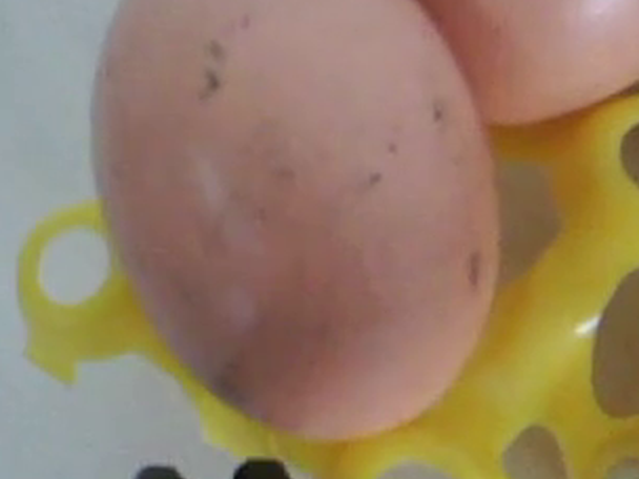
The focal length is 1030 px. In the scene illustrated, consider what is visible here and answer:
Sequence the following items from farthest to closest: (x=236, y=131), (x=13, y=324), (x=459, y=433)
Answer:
(x=13, y=324) > (x=459, y=433) > (x=236, y=131)

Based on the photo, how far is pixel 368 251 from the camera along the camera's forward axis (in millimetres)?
106

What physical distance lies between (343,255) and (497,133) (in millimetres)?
44

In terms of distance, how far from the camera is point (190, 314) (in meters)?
0.111

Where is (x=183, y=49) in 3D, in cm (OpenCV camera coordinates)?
(-1.5, -2.1, 11.1)

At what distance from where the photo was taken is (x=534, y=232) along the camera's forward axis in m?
0.142

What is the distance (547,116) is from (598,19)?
1.5cm

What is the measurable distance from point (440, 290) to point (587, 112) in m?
0.038

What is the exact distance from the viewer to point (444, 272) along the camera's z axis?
10.9 centimetres

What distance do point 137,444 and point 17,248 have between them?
40mm

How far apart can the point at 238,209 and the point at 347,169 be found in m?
0.012

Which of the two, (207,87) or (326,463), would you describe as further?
(326,463)

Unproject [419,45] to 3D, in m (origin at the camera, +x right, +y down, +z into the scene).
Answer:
(0.011, -0.021, 0.116)

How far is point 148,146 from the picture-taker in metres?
0.111

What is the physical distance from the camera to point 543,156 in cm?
13.6

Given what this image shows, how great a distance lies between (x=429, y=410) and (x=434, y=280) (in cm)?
2.5

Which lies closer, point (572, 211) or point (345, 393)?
point (345, 393)

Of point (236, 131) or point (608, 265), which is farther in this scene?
point (608, 265)

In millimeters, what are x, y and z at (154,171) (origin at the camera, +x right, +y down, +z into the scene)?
(-18, -7, 110)

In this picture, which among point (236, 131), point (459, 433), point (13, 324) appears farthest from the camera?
point (13, 324)

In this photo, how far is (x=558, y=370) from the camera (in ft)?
0.427

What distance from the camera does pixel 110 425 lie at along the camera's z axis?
6.47 inches

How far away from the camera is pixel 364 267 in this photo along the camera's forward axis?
0.106 m
